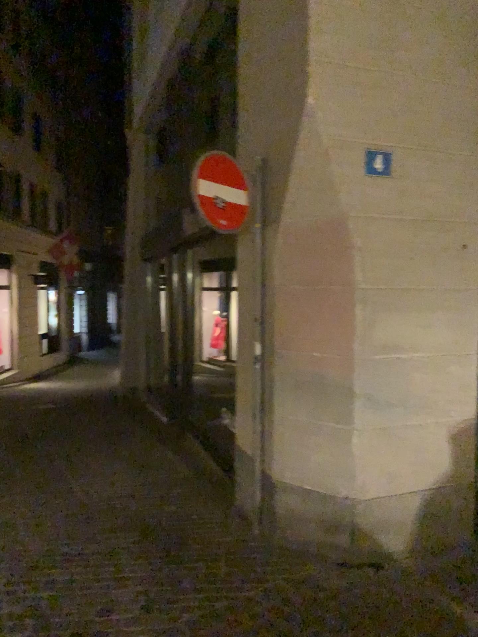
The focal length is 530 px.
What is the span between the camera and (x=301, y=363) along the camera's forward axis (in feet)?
11.4

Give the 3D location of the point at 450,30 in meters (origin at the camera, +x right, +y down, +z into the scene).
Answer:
(1.38, -1.83, 3.47)

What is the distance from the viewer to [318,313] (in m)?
3.41

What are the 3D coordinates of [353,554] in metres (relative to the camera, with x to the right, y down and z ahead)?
(0.73, 1.54, 3.37)

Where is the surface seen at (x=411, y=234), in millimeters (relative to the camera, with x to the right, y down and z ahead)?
(1106, -497, 3412)

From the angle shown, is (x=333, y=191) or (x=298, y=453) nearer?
(x=333, y=191)

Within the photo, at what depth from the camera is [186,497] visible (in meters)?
4.57

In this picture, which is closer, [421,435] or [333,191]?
[333,191]

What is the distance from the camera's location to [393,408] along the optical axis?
3432 mm

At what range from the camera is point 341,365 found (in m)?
3.35

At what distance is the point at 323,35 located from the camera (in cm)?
310

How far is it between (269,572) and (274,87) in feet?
10.00

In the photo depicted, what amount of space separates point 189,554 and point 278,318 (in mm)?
1630

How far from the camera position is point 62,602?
283 cm

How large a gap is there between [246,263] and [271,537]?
6.15ft

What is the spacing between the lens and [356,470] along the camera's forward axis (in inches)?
133

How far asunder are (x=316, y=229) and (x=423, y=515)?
204cm

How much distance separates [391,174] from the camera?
3.35 metres

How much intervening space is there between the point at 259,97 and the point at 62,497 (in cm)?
363

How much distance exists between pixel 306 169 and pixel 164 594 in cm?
257

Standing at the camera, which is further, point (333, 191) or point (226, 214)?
point (226, 214)
